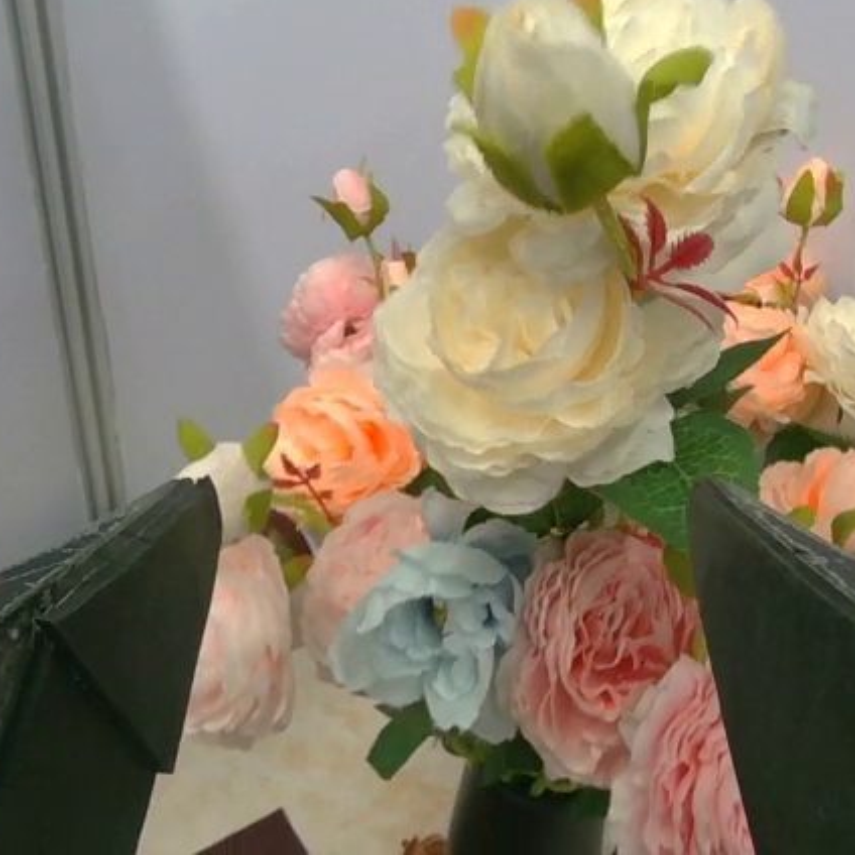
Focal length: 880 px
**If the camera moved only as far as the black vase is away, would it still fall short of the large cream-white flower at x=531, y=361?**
no

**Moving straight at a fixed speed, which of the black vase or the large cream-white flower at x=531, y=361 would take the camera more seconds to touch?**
the black vase

